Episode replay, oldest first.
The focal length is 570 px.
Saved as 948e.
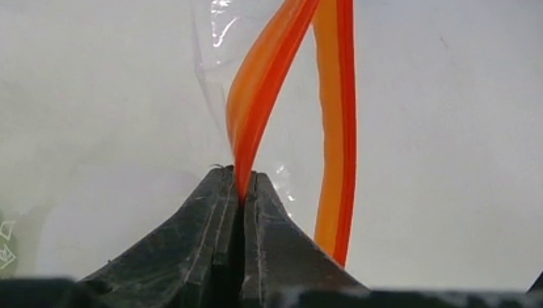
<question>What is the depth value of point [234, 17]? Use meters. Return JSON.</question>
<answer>{"result_m": 0.431}</answer>
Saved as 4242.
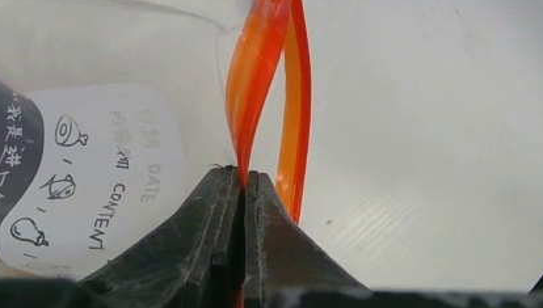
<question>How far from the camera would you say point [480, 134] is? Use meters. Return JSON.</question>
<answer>{"result_m": 0.475}</answer>
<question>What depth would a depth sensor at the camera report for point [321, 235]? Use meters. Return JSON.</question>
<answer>{"result_m": 0.390}</answer>
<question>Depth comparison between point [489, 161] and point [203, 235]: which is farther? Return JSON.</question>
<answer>{"result": "point [489, 161]"}</answer>
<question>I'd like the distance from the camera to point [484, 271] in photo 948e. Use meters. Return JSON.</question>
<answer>{"result_m": 0.472}</answer>
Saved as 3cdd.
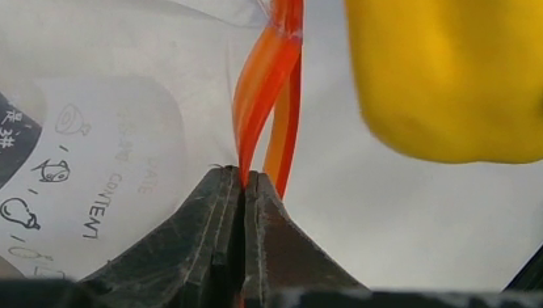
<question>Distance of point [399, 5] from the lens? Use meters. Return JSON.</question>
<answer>{"result_m": 0.150}</answer>
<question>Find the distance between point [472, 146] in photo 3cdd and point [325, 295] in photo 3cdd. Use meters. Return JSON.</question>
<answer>{"result_m": 0.142}</answer>
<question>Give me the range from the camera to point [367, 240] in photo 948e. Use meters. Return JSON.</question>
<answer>{"result_m": 0.429}</answer>
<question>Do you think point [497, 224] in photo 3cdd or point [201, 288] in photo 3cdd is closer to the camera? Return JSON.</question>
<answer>{"result": "point [201, 288] in photo 3cdd"}</answer>
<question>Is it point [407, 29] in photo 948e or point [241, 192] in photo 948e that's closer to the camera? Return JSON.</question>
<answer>{"result": "point [241, 192] in photo 948e"}</answer>
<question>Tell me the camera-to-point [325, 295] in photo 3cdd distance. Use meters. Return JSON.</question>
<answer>{"result_m": 0.034}</answer>
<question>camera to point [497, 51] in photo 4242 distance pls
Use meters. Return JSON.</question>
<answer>{"result_m": 0.510}</answer>
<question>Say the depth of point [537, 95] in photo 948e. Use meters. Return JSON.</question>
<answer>{"result_m": 0.567}</answer>
